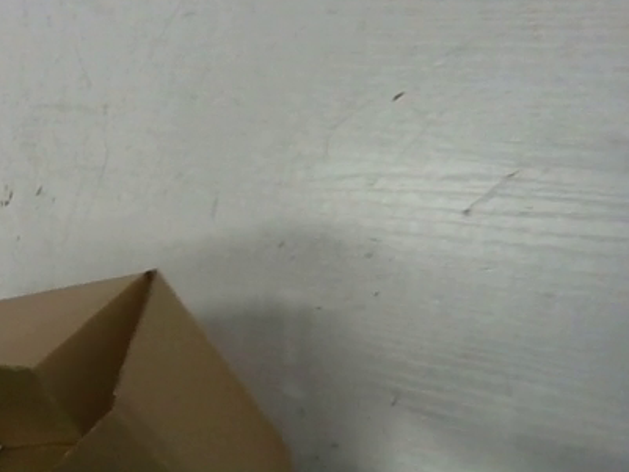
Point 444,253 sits 8.0in from the camera.
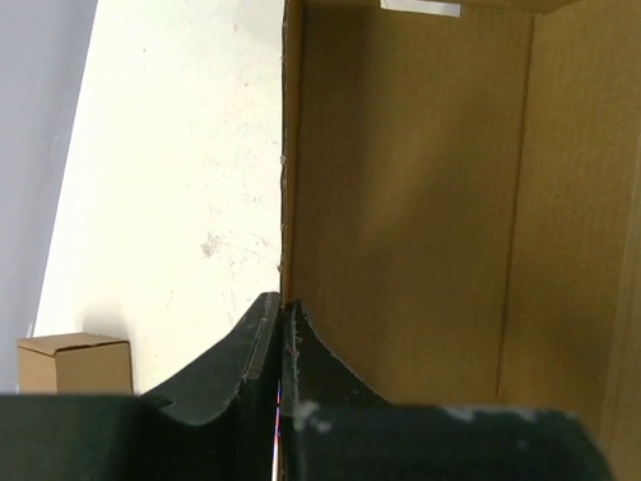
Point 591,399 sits 6.5in from the camera.
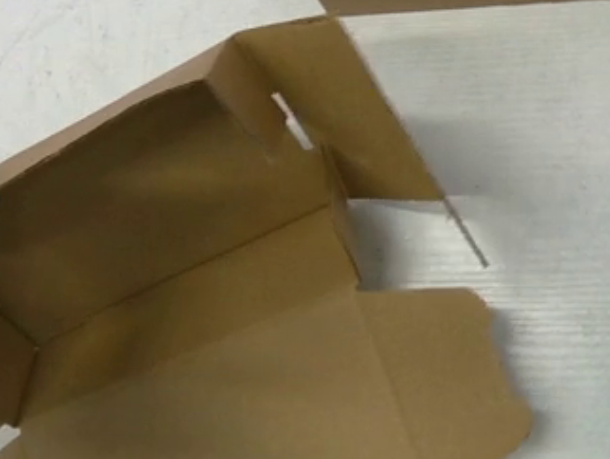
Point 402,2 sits 12.9in from the camera.
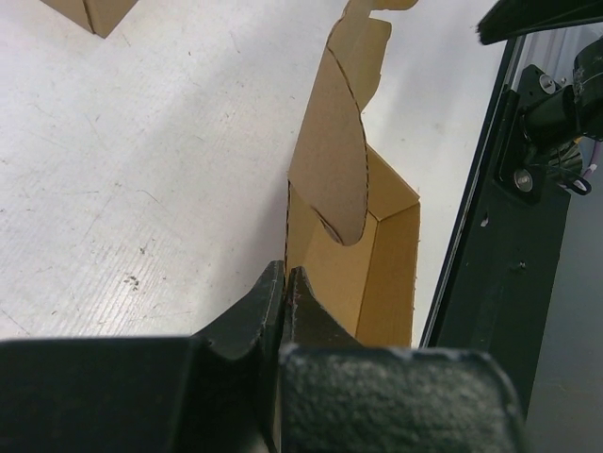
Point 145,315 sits 11.4in from the camera.
